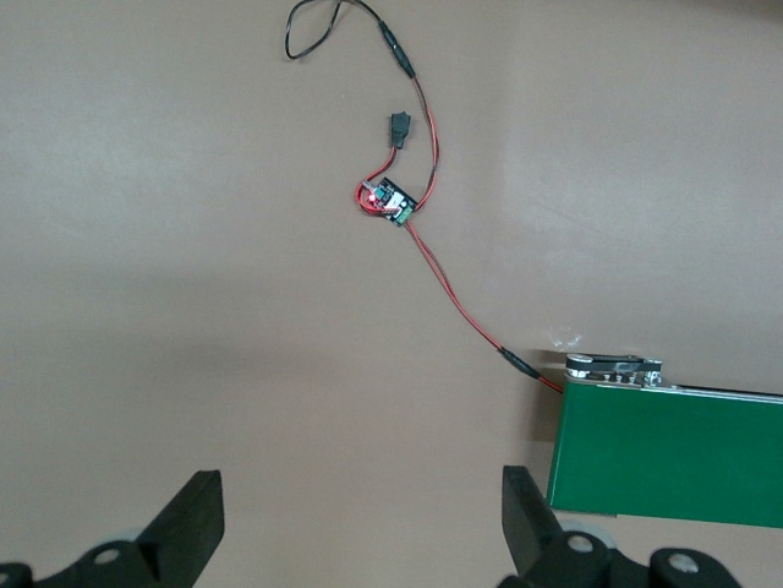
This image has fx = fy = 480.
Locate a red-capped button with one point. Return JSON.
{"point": null}
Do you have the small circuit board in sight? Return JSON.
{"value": true}
